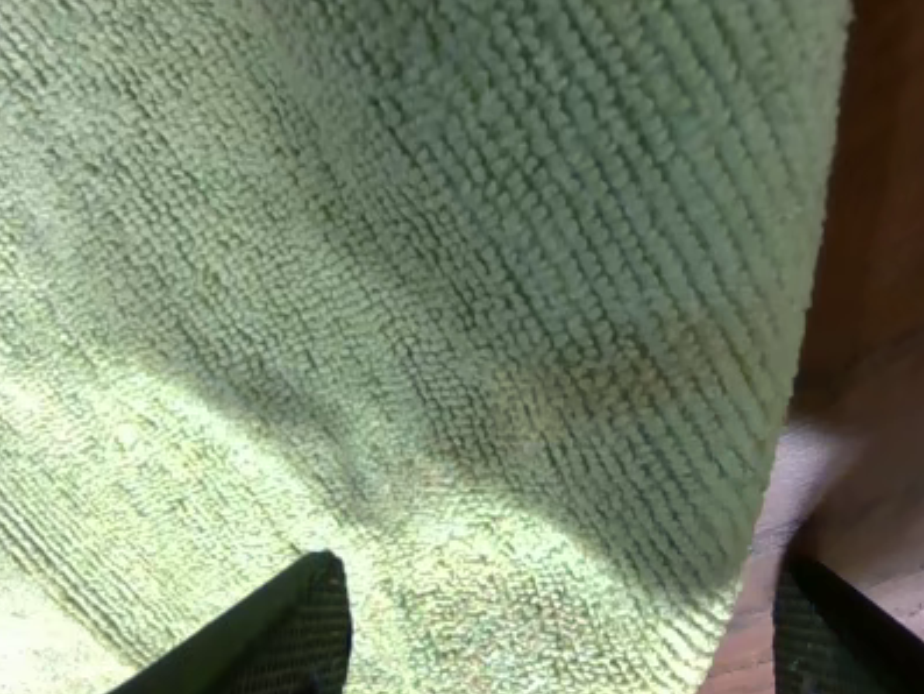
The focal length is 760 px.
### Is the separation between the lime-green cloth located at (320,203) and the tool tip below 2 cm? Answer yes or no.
No.

